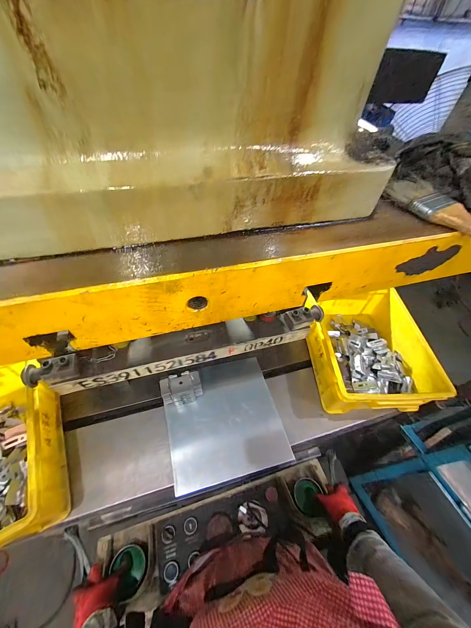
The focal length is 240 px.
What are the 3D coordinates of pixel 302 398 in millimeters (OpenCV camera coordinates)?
(180, 226, 654)

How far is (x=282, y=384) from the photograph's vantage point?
2.169 feet

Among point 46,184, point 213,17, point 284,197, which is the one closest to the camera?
point 213,17

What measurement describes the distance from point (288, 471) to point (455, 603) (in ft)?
3.747

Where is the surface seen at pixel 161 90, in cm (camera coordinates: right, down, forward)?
(-5.6, -16.8, 18.4)

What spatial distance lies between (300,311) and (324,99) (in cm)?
42.7

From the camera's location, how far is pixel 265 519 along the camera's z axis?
1.892 ft

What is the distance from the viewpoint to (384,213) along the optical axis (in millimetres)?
321

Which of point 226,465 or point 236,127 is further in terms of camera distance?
point 226,465

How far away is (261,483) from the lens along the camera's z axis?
2.060 ft

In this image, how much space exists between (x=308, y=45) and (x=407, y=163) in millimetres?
302

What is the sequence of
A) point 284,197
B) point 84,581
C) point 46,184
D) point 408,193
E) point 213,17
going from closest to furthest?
1. point 213,17
2. point 46,184
3. point 284,197
4. point 408,193
5. point 84,581

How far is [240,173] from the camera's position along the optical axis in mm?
227

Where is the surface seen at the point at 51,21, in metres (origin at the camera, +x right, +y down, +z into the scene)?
(-0.111, -0.176, 0.147)

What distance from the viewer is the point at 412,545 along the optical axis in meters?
1.106

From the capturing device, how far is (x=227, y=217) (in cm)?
25.4

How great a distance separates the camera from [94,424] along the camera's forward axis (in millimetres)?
578

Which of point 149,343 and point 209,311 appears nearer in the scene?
point 209,311

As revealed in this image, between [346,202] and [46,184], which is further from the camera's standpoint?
[346,202]

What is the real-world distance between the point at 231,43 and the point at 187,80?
0.127 feet

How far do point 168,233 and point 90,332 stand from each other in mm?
131

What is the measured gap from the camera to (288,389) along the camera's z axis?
65.6 cm

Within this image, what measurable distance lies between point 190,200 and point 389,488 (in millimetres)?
1672
